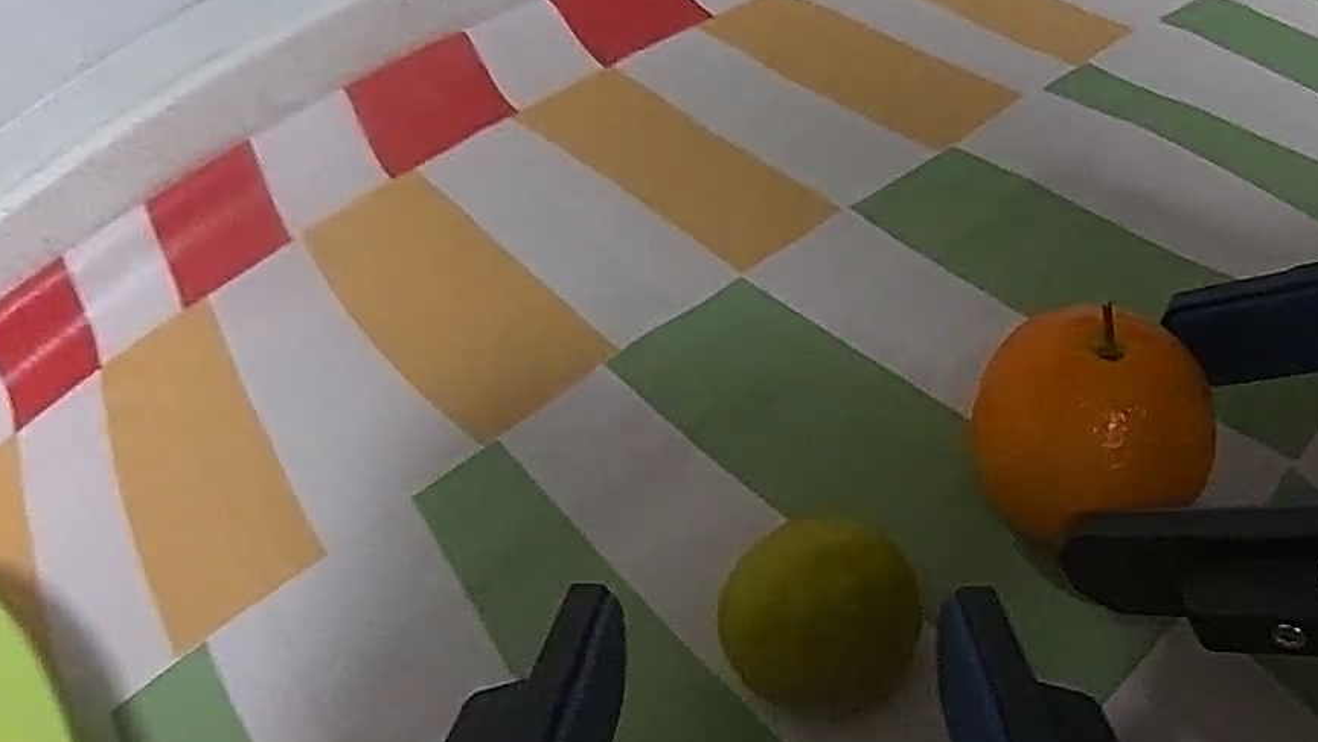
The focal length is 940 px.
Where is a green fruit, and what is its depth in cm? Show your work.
Pixel: (820, 613)
Edge pixels: (820, 518), (820, 710)
Size in pixels = 710 - 518 = 192 px
Physical size ≈ 2.8 cm
Depth = focal length × physical size / size in pixels = 940 × 2.8 / 192 = 13.7 cm
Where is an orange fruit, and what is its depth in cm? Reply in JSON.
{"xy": [1091, 413], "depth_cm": 13.2}
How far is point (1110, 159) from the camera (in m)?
0.226
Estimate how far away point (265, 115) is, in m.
0.244
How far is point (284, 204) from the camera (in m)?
0.244
